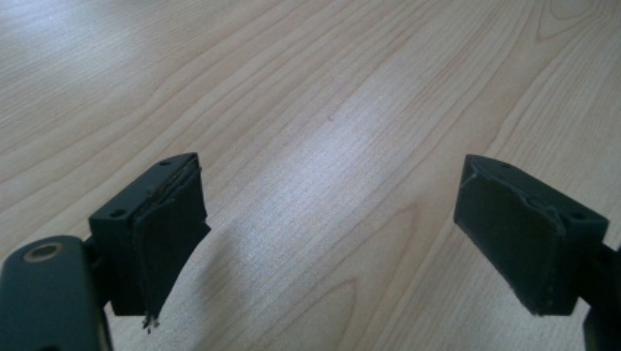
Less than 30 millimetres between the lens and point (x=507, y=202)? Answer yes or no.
no

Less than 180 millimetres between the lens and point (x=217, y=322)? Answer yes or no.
yes

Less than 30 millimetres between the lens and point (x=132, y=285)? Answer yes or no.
no

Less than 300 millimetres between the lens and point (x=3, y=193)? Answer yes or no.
yes

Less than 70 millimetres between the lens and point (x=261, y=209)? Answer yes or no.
no

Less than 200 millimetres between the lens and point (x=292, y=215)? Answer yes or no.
yes

